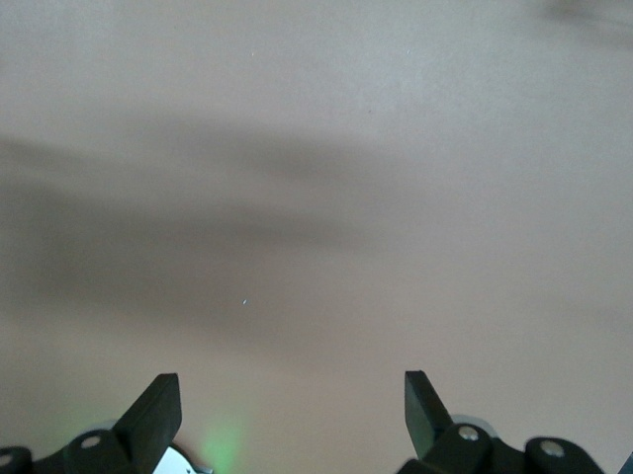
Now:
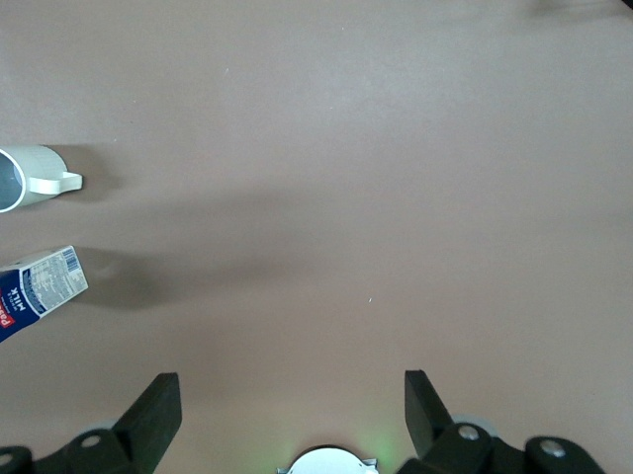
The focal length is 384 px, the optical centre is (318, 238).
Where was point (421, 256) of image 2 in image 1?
[318, 272]
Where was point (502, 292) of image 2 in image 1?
[401, 345]
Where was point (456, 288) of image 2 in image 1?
[348, 322]
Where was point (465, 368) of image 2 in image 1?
[334, 411]
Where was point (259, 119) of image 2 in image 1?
[161, 39]
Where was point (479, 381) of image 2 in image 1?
[346, 430]
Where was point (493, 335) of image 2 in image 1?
[376, 387]
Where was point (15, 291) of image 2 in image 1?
out of view
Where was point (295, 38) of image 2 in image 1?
out of view
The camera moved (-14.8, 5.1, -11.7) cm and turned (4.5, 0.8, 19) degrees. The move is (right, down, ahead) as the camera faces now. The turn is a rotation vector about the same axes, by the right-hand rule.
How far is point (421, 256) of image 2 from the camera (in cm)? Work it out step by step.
In image 1: (318, 272)
Lens distortion: small
Corrected for the turn = (318, 272) rotated by (-4.5, -0.8, -19) degrees = (329, 301)
Disparity in x = 329 - 421 = -92 px
Pixels from centre = 329 - 318 = 11 px
Depth = (focal length · move right - pixels from centre · move ahead) / disparity = (384 · (-14.8) - 11 · (-11.7)) / (-92) = (-5683.2 - (-128.7)) / (-92) = -5554.5 / (-92) = 60.4 cm
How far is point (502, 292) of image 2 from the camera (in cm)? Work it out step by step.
In image 1: (401, 345)
Lens distortion: small
Corrected for the turn = (401, 345) rotated by (-4.5, -0.8, -19) degrees = (433, 344)
Disparity in x = 433 - 502 = -69 px
Pixels from centre = 433 - 318 = 115 px
Depth = (focal length · move right - pixels from centre · move ahead) / disparity = (384 · (-14.8) - 115 · (-11.7)) / (-69) = (-5683.2 - (-1345.5)) / (-69) = -4337.7 / (-69) = 62.9 cm
